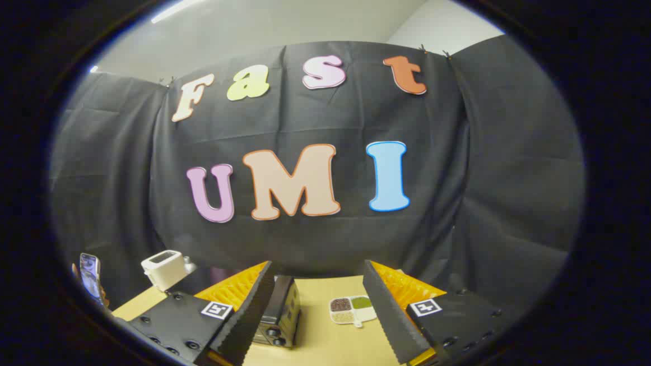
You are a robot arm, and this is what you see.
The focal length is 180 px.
> Tell me the distance from the viewpoint to the toaster oven seen at column 281, row 313. [millimetres] Digits only.
290
> What distance is the point at column 360, row 59 from the camera at? [millimetres] Digits only.
656
> What's the depth to the point at column 428, row 304? [millimetres] Digits only.
60
> So how far away from us is the point at column 377, row 126 in this picture? [millimetres] Digits only.
672
> Compute the norm of the vector from the point at column 372, row 259 to the toaster oven seen at column 281, row 313. [millimetres] Digits only.
512
